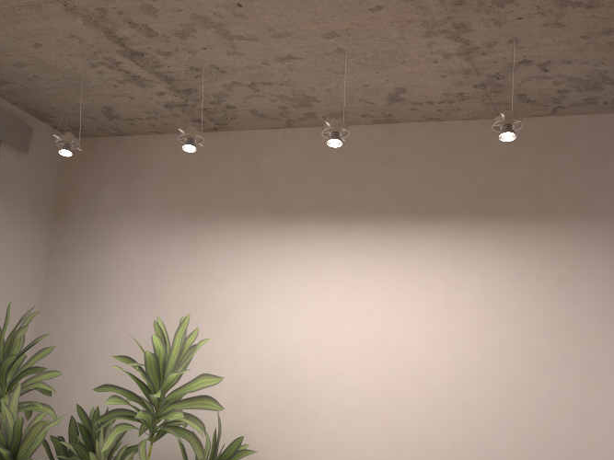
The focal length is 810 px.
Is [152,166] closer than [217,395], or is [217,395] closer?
[217,395]

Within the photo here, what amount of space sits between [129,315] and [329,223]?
4.76 ft

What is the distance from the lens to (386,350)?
441 centimetres

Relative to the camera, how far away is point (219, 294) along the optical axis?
4.95 metres

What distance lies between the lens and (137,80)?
15.4 ft

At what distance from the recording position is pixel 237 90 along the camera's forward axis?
464 centimetres

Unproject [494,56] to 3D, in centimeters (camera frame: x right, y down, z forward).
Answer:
(88, -81, 386)

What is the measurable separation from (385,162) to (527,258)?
40.2 inches

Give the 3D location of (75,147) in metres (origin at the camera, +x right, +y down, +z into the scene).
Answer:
(-1.31, -0.47, 4.68)

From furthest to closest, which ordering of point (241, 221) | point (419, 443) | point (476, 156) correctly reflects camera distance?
1. point (241, 221)
2. point (476, 156)
3. point (419, 443)

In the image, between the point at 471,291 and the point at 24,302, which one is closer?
the point at 471,291

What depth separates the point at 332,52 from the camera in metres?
4.04

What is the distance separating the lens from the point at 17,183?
536 centimetres

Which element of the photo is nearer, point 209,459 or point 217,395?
point 209,459

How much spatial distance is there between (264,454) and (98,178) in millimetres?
2275

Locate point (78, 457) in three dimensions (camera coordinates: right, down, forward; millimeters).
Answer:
(-1278, 1274, 4504)

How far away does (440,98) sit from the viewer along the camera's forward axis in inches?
173

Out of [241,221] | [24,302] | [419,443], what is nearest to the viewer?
[419,443]

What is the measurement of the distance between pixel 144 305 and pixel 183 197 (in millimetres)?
740

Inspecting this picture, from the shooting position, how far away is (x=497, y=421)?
4.06 metres

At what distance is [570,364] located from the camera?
399 cm

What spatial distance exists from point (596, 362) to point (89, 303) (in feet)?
10.4

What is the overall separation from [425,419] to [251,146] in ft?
6.69
